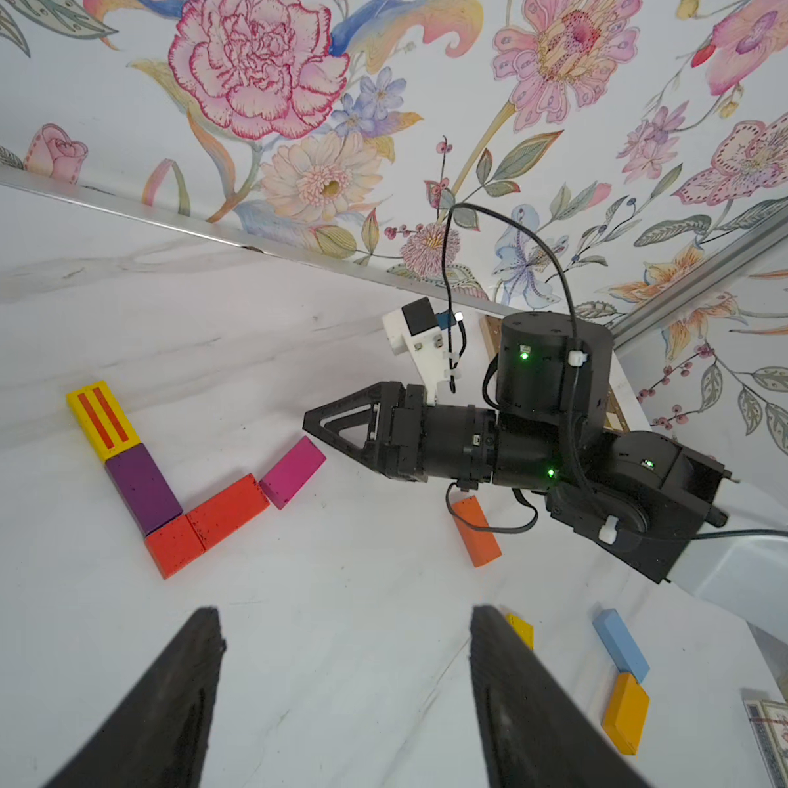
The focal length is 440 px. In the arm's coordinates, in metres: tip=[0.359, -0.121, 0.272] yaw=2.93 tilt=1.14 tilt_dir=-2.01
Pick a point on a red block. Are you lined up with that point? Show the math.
Red block: at (230, 513)
Where the gripper would land if lowered straight down: (170, 691)
Gap right in the picture ~ 0.019 m
Gap up in the picture ~ 0.108 m
Picture right, in the arm's axes = (cos(yaw), sin(yaw)) = (cos(2.93), sin(2.93)) = (-0.978, 0.210)
Picture up, in the arm's axes = (-sin(yaw), cos(yaw)) = (-0.210, -0.978)
Move = gap right * picture right + gap up * picture up = 0.019 * (-0.978, 0.210) + 0.108 * (-0.210, -0.978) = (-0.041, -0.102) m
New position = tip + move = (0.359, -0.121) + (-0.041, -0.102) = (0.318, -0.223) m
Length of the move = sqrt((-0.041)**2 + (-0.102)**2) = 0.110 m
Lined up (within 0.02 m)? 0.110 >= 0.02, so no
